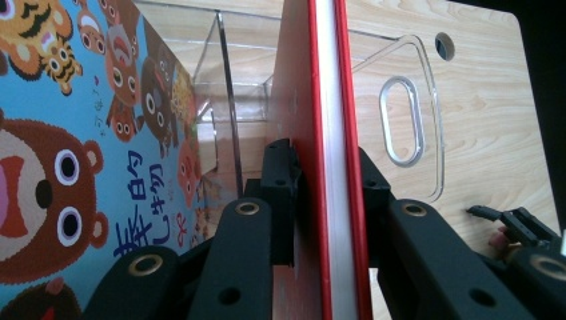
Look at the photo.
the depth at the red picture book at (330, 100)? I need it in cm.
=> ~8.2cm
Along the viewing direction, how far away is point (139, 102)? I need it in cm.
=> ~15.1cm
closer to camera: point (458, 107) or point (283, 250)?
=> point (283, 250)
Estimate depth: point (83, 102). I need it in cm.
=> ~10.2cm
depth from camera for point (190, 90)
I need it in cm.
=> ~26.5cm
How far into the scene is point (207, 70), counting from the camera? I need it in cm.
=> ~23.9cm
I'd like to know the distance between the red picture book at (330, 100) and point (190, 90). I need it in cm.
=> ~21.3cm
